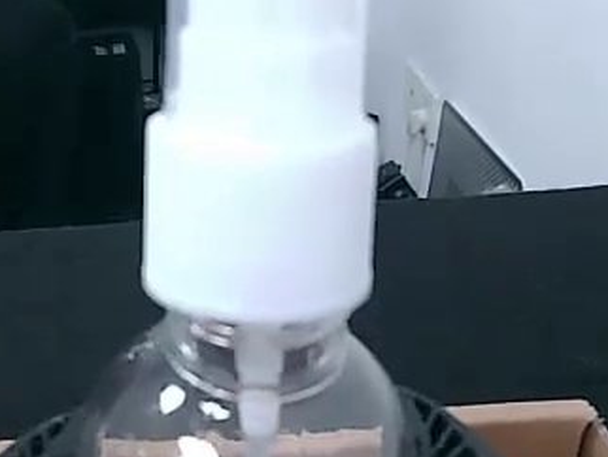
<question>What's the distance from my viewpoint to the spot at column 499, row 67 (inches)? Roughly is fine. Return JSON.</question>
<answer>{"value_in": 42}</answer>
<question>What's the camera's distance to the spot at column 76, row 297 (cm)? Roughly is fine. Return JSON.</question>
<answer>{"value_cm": 27}</answer>
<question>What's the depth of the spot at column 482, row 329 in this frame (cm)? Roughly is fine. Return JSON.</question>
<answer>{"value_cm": 26}</answer>
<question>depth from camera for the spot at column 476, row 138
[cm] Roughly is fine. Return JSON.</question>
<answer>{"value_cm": 115}</answer>
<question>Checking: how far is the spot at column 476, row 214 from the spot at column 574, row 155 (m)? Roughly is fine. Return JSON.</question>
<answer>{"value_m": 0.66}</answer>
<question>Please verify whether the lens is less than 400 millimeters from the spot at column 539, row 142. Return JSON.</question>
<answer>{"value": false}</answer>
